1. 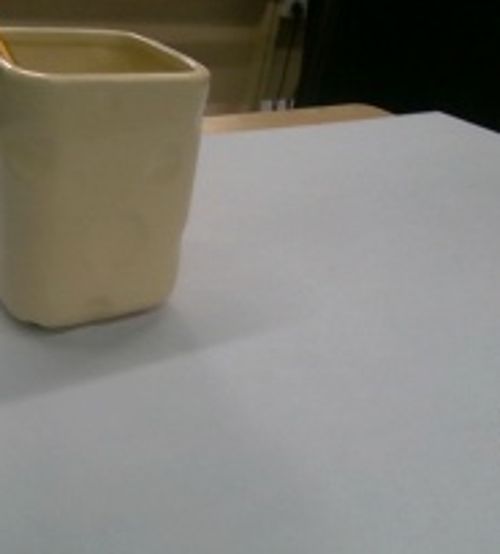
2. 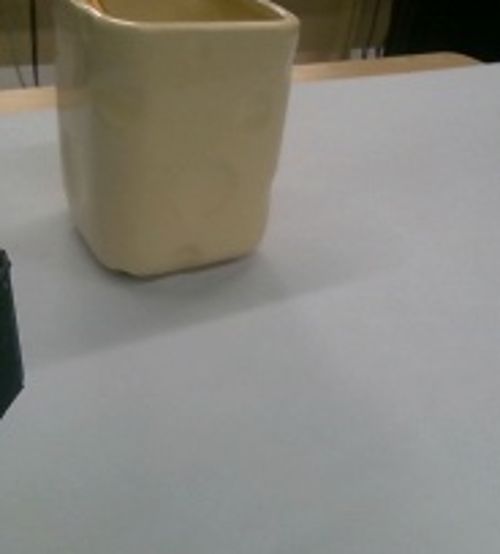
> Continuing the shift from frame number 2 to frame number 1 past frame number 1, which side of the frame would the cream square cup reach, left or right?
left
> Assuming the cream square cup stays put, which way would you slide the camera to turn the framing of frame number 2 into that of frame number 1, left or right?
right
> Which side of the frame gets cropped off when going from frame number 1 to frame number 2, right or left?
right
